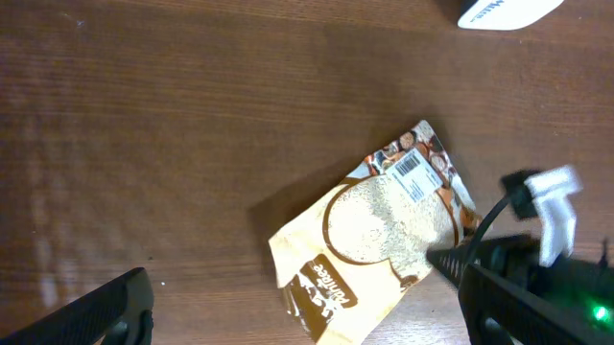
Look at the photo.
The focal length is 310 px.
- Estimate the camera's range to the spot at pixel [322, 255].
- 12.4 inches.
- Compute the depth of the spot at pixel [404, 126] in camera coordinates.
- 13.5 inches.
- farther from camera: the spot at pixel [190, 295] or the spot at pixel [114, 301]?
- The spot at pixel [190, 295].
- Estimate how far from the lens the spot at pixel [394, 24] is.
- 13.2 inches.
